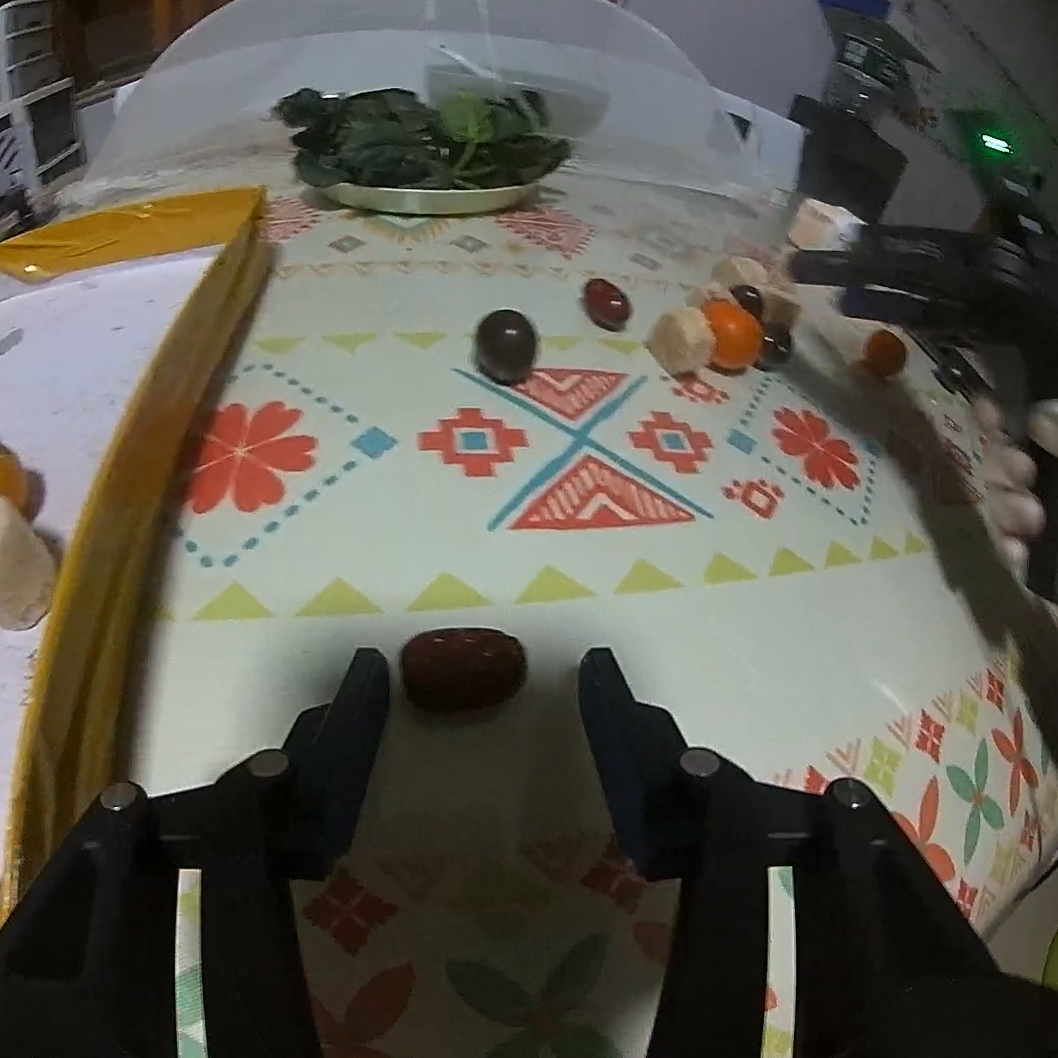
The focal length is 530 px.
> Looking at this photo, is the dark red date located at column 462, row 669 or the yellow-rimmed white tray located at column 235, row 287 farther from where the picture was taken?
The yellow-rimmed white tray.
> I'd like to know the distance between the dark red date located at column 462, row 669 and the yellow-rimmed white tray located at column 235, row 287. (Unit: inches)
7.0 in.
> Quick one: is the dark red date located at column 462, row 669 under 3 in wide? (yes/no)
Yes.
